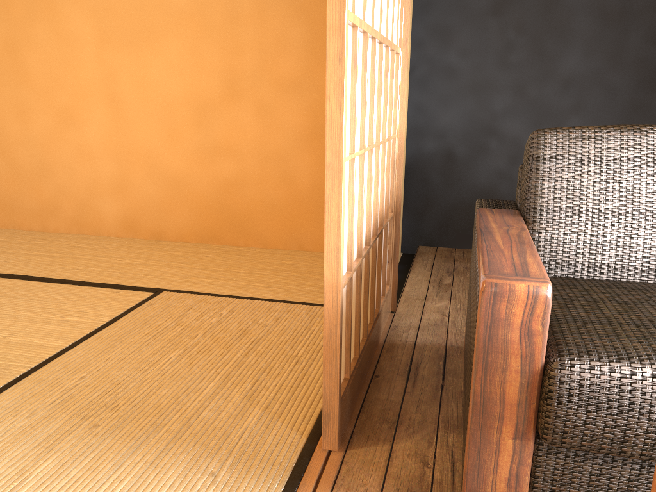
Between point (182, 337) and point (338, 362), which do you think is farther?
point (182, 337)

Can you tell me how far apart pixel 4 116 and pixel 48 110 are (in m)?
0.32

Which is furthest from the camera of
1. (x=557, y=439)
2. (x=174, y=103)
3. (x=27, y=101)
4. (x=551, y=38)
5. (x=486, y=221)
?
(x=27, y=101)

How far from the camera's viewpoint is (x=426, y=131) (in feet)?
10.4

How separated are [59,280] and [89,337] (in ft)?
2.49

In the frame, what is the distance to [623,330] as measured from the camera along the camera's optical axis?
1.09 m

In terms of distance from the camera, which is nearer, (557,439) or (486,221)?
(557,439)

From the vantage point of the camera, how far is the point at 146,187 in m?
3.34

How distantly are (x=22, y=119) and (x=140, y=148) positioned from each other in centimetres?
80

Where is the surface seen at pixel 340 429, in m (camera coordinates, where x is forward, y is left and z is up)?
(1.40, -0.03, -0.42)

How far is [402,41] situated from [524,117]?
1.28 meters

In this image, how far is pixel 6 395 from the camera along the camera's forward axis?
5.35 ft

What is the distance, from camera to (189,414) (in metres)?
1.55

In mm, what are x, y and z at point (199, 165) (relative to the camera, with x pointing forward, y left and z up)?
(3226, 729, 521)

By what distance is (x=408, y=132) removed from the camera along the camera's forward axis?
3.20m

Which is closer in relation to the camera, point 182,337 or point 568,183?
point 568,183

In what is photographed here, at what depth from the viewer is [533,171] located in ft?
5.11

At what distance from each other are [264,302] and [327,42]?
4.68 ft

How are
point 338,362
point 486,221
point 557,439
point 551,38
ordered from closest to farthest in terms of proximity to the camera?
1. point 557,439
2. point 338,362
3. point 486,221
4. point 551,38

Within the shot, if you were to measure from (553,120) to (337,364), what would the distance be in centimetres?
227

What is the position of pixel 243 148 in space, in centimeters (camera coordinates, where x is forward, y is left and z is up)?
(314, 47, 60)

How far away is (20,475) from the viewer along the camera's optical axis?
129 cm

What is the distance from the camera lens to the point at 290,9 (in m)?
2.89
